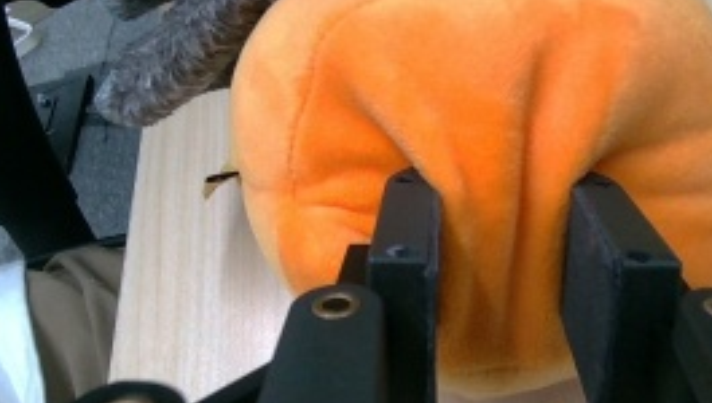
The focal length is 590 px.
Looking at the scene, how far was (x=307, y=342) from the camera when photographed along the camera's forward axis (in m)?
0.064

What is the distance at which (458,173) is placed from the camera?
8.8 centimetres

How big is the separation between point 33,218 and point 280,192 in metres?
0.423

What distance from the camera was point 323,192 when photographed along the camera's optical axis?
98 millimetres

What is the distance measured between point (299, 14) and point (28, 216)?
43.1cm

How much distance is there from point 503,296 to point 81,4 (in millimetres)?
1759

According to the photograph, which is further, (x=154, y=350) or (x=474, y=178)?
(x=154, y=350)

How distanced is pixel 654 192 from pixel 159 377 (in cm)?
15.6

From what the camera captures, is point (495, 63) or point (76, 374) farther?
point (76, 374)

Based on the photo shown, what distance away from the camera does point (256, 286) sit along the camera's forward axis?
0.667 ft

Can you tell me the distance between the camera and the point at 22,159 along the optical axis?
424mm

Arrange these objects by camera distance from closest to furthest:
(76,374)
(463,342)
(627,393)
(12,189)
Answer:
(627,393) → (463,342) → (76,374) → (12,189)

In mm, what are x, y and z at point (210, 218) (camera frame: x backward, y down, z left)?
(-226, 6, 52)

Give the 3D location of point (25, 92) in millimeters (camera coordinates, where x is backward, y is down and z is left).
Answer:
(-405, -71, 210)

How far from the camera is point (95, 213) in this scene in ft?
3.821

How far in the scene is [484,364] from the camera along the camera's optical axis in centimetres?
9.9

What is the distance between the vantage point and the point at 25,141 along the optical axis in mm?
417

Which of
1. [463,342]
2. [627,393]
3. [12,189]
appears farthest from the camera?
[12,189]

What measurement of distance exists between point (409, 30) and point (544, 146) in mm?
27

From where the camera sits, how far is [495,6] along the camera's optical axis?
8.4cm

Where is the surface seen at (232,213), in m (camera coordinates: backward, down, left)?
(-0.225, 0.004, 0.044)

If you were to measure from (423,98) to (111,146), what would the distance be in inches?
50.62

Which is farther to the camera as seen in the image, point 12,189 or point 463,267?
point 12,189
